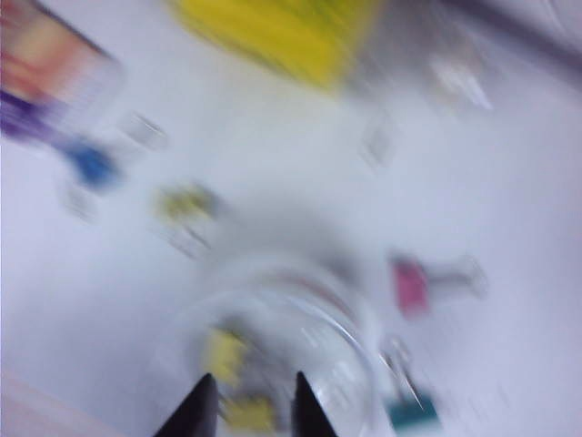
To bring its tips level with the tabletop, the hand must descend 5.4 in.
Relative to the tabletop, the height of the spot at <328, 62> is 1.7 in.
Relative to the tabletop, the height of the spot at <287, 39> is 1.8 in.
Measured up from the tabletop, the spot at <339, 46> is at 2.1 in.
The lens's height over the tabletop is 9.1 in.
